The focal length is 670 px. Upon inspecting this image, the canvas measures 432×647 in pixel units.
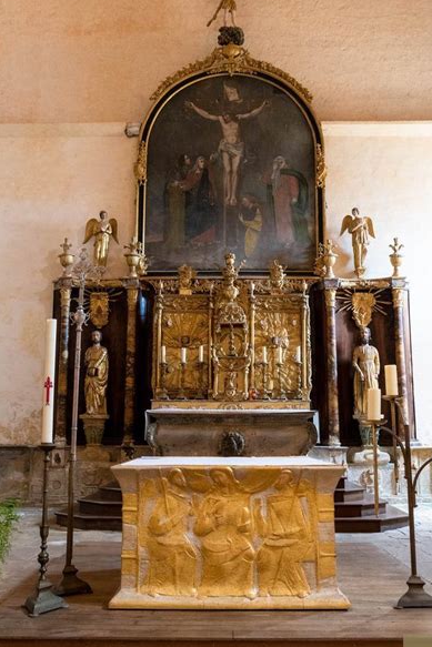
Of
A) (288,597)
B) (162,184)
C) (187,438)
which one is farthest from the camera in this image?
(162,184)

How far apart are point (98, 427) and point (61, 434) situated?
0.55m

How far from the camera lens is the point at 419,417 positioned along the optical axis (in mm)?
10291

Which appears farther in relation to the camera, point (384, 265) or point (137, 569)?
point (384, 265)

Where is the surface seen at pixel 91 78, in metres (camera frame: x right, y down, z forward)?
(-2.13, -4.21, 11.31)

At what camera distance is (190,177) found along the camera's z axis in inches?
423

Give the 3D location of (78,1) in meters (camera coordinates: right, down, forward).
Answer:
(-2.42, -5.66, 11.54)

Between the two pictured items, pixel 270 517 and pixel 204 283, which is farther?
pixel 204 283

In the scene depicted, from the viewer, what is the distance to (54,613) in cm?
426

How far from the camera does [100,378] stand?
9.88 m

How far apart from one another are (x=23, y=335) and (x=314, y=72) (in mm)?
6602

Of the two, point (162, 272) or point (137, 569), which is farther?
point (162, 272)

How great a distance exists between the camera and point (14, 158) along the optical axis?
10939 millimetres

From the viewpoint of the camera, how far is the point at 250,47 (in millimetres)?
11463

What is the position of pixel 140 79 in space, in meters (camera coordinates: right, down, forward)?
(-1.30, -4.19, 11.31)

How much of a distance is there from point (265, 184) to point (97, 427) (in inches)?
183

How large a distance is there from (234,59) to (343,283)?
161 inches

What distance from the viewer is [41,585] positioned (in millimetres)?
4352

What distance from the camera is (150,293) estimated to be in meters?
10.4

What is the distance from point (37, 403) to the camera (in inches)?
405

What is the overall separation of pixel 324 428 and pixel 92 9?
8.15 m

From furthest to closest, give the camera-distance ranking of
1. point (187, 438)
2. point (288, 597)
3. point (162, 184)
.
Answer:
1. point (162, 184)
2. point (187, 438)
3. point (288, 597)

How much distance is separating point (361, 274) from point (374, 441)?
20.1ft
